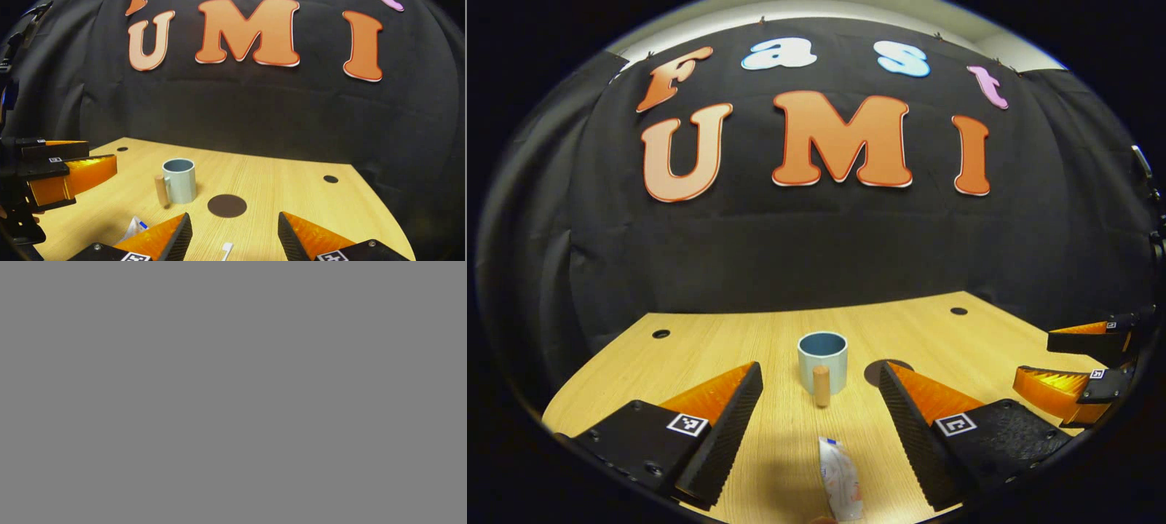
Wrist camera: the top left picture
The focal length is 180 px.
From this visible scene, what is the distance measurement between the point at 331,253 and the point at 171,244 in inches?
3.80

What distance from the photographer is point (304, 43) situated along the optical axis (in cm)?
47.2

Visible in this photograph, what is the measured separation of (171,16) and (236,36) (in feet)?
1.026

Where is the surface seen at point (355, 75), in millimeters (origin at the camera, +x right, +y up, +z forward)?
(402, 213, 456)

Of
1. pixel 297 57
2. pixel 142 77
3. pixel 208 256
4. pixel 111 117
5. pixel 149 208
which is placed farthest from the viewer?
pixel 111 117

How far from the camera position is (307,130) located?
1.935 ft

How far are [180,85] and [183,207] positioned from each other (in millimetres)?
507

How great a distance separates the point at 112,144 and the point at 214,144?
0.536 m

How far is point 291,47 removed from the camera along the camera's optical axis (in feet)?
1.607

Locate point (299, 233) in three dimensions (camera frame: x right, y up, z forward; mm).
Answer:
(47, -80, 97)

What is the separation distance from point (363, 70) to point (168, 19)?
0.763 m

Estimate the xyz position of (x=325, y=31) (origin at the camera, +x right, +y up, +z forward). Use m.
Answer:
(0.301, 0.370, 0.431)

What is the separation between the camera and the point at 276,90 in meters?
0.568

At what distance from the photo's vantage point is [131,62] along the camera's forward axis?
67.6 centimetres

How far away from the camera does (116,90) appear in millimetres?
750

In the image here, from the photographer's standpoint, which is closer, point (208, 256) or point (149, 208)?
point (208, 256)

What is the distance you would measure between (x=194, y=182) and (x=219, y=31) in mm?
549

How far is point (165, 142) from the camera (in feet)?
2.570

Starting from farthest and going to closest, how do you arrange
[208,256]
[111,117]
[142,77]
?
[111,117]
[142,77]
[208,256]

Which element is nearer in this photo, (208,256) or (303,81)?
(208,256)

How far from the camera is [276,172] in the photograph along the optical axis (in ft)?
1.787

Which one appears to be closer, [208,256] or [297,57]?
[208,256]

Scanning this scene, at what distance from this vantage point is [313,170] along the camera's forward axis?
1.824ft
